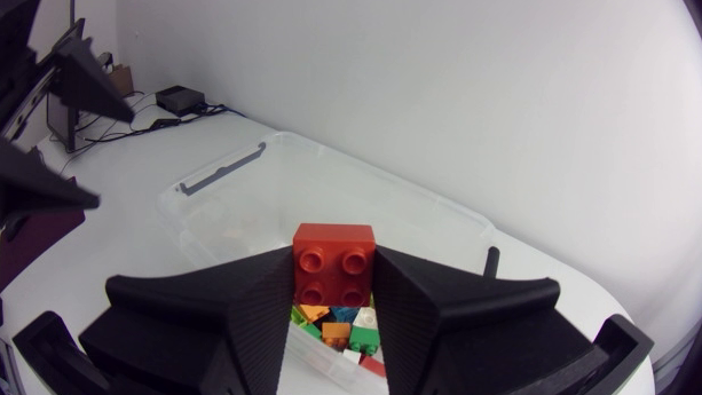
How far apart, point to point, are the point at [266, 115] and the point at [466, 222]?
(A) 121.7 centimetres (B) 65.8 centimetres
B

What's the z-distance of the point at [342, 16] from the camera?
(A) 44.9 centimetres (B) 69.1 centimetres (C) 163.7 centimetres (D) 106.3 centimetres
A

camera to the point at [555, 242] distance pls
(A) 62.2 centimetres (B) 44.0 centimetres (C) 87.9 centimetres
B

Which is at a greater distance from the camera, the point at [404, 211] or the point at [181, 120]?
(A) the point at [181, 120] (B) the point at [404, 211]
A

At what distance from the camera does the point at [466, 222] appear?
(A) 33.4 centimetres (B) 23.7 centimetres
B

